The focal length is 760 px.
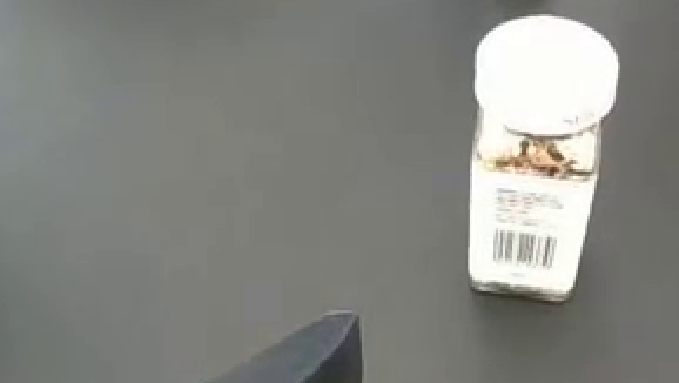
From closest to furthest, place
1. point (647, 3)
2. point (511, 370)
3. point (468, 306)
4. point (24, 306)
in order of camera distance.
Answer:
point (511, 370), point (468, 306), point (24, 306), point (647, 3)

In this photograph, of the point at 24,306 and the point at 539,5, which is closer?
the point at 24,306

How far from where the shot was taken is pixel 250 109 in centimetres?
39.1

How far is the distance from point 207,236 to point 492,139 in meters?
0.14

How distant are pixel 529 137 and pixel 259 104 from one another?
0.18 metres

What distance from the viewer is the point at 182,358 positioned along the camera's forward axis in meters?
0.30

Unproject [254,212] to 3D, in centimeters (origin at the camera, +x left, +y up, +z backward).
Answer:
(3.5, -1.0, -34.6)

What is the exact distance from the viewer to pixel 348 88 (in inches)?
15.50

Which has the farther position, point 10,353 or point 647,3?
point 647,3

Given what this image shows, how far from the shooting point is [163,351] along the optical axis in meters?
0.30

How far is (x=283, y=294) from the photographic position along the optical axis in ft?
1.03

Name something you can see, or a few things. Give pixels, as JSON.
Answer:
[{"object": "clear jar", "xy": [539, 160]}]

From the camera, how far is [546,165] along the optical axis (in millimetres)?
240

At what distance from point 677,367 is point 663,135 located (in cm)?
12.8

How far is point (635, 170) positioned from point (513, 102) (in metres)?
0.14

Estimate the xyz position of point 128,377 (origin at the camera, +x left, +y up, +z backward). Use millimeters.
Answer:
(77, -70, -298)

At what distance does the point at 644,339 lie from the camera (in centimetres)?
28.0

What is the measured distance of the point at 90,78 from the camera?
1.366 ft
